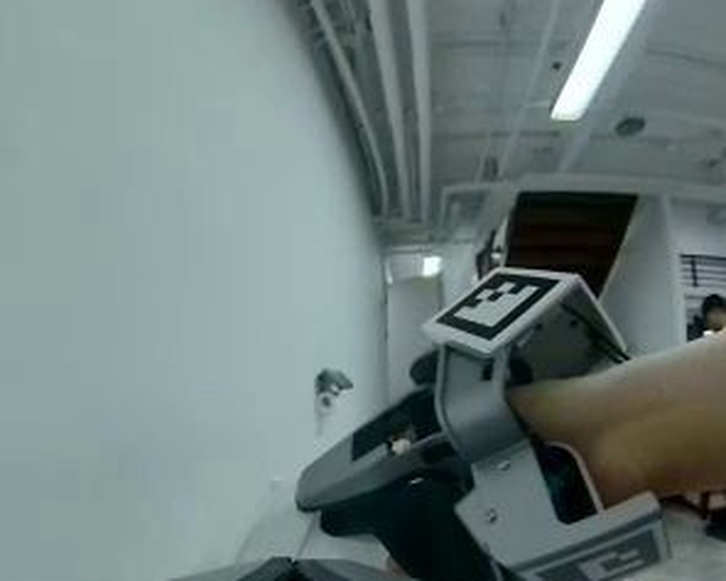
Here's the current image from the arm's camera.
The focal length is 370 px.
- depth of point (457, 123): 2748mm
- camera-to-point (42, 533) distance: 233mm
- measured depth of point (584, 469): 125mm
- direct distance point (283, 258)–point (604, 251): 4019mm
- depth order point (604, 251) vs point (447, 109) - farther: Point (604, 251)
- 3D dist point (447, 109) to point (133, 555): 2905mm
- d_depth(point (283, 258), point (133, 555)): 733mm
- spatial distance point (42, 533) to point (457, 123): 3078mm
